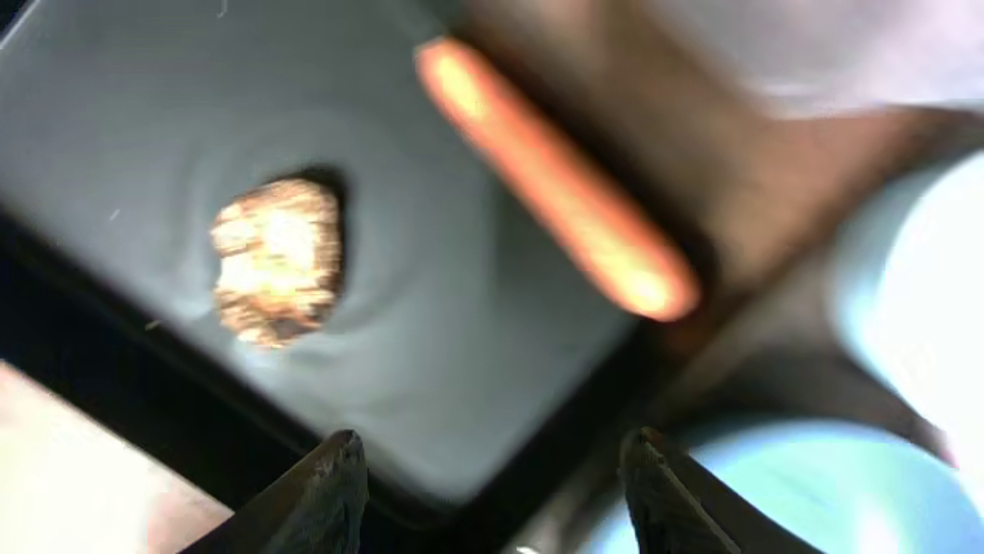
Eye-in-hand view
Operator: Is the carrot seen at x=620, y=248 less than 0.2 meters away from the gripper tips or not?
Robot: yes
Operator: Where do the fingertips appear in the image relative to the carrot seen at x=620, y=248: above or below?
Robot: below
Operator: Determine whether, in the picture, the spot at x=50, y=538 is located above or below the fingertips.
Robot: below
